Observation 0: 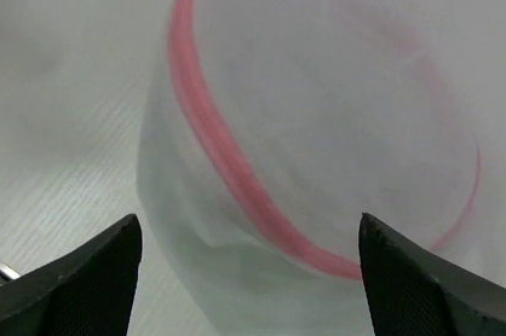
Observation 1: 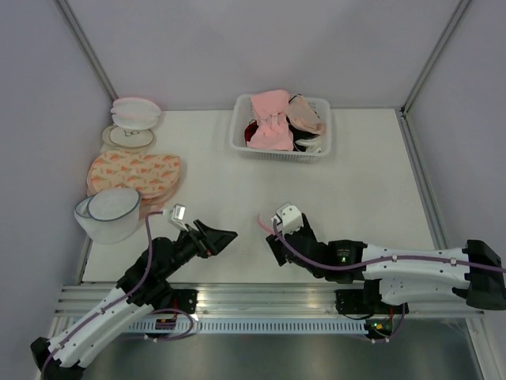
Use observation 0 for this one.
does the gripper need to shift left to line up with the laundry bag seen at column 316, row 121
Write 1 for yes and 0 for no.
0
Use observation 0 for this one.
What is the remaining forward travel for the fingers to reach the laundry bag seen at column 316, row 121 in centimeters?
11.3 cm forward.
